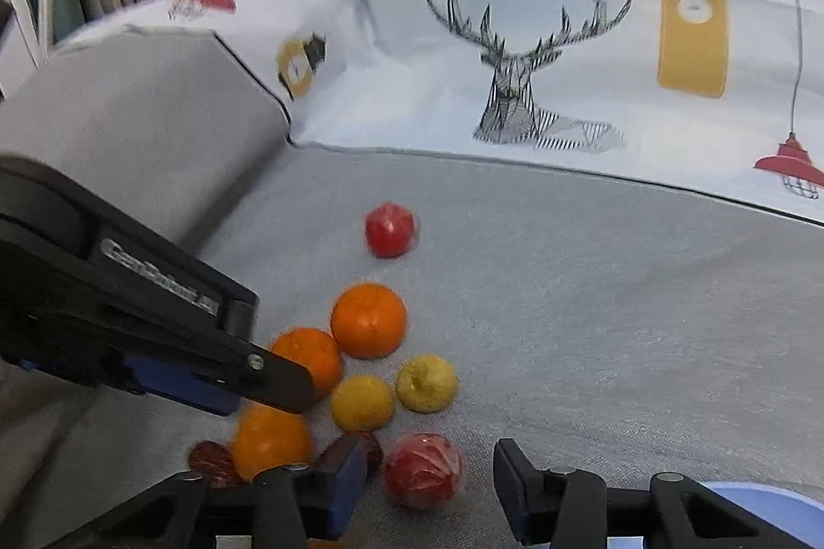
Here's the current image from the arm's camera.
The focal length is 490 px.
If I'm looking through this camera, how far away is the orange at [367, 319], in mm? 233
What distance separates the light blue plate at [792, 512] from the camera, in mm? 139
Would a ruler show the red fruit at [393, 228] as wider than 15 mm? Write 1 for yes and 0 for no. 1
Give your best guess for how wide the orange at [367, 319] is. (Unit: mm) 38
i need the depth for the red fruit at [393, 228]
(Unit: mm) 283
